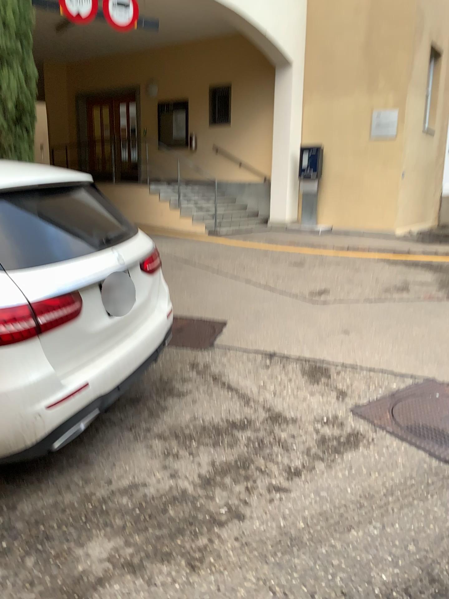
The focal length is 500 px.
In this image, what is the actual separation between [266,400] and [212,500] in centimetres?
99

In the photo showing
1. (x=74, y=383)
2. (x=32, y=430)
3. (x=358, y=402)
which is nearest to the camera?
(x=32, y=430)

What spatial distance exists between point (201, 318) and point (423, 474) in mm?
2444

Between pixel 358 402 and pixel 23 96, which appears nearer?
pixel 358 402

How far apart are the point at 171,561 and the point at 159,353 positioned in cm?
185

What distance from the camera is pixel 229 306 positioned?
4672mm

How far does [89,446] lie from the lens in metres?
2.57

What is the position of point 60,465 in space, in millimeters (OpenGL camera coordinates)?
(-786, -833, -2396)

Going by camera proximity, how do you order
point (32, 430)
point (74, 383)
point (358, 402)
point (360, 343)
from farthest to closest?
point (360, 343) > point (358, 402) > point (74, 383) > point (32, 430)

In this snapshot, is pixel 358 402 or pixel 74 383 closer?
pixel 74 383

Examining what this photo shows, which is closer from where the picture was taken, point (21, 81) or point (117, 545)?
point (117, 545)

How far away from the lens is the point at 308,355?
3.77 m

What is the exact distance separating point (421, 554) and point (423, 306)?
10.5 feet

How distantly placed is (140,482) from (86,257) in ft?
3.51

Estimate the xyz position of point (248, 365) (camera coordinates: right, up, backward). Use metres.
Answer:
(0.18, -0.52, -3.58)

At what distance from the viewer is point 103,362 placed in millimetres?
2271

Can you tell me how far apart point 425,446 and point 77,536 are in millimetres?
1757

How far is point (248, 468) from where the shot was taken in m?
2.41

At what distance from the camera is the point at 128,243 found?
2619 millimetres

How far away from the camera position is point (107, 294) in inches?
95.2

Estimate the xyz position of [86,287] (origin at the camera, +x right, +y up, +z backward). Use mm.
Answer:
(-622, 23, -2252)

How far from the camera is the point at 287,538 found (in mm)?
1966

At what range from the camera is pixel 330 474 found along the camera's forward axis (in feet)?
7.75
